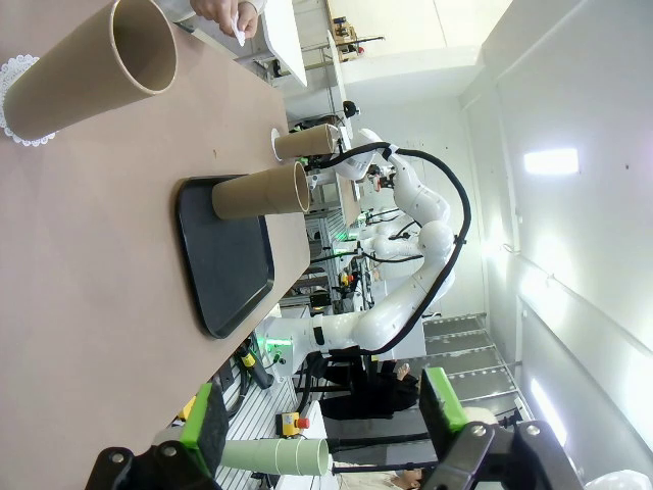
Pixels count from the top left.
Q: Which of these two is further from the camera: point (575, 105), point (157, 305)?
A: point (575, 105)
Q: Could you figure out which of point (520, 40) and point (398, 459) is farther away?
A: point (398, 459)
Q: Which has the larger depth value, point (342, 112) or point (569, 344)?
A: point (342, 112)
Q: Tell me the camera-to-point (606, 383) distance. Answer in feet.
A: ~7.0 ft
